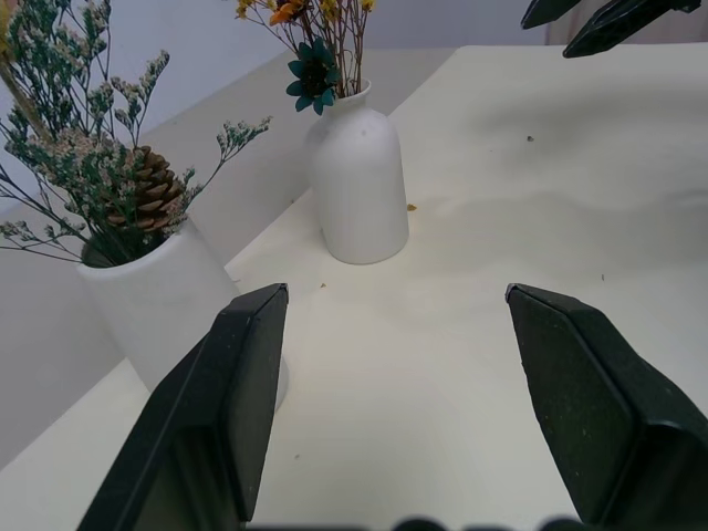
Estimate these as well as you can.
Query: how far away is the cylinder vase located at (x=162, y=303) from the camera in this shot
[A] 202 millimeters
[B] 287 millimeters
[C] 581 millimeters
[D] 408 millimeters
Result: A
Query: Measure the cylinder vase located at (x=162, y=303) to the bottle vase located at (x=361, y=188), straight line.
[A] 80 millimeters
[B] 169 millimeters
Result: B
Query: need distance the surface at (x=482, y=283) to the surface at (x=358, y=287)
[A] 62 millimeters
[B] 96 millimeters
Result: B
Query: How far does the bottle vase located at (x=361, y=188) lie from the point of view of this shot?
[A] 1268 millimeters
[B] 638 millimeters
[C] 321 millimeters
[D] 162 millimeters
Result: C
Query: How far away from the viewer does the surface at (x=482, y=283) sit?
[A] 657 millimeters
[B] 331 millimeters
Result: B
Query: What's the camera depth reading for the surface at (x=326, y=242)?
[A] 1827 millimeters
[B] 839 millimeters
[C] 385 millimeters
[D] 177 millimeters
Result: C
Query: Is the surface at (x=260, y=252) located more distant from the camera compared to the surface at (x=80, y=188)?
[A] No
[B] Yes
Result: B
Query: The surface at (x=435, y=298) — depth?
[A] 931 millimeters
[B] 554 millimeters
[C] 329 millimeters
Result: C
